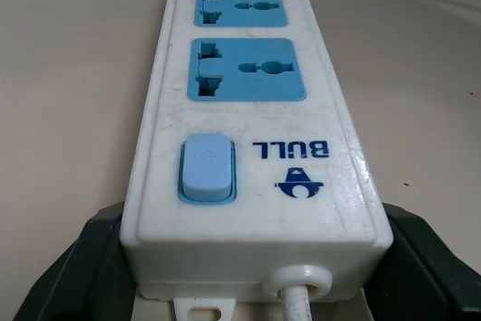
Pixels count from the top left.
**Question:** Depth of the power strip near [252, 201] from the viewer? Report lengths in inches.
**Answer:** 3.1

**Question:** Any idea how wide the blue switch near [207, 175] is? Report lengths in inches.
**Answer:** 0.5

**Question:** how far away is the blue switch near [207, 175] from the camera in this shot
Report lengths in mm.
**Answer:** 79

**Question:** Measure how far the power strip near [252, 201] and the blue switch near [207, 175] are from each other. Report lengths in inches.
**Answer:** 0.4

